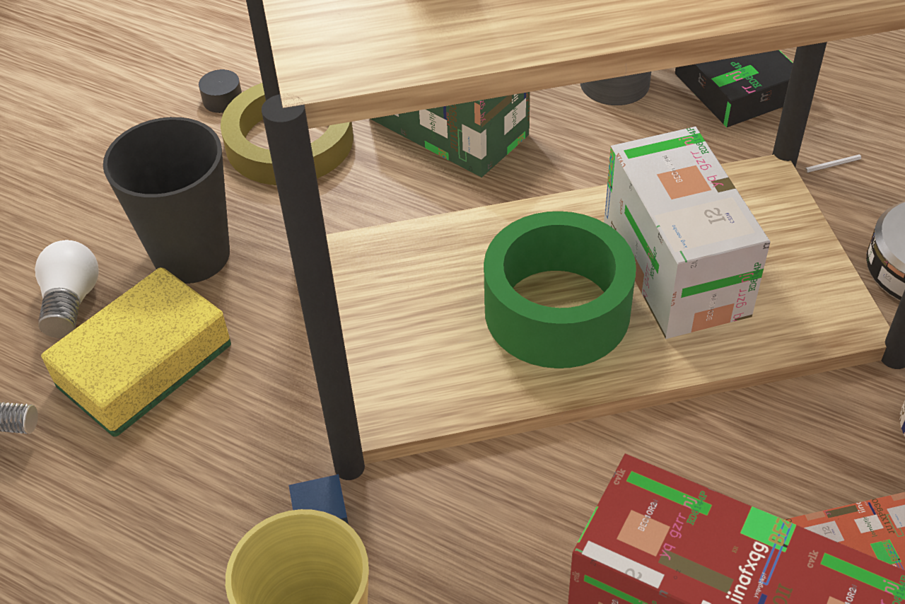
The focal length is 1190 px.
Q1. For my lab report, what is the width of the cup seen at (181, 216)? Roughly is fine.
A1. Something like 7 centimetres.

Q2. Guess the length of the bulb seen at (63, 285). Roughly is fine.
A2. Looks like 7 centimetres.

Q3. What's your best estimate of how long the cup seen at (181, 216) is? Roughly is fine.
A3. Best guess, 12 centimetres.

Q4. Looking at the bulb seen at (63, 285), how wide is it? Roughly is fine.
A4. About 4 centimetres.

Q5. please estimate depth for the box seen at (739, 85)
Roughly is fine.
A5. The camera is 97 centimetres from the box seen at (739, 85).

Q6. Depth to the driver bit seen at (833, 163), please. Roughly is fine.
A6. 94 centimetres or so.

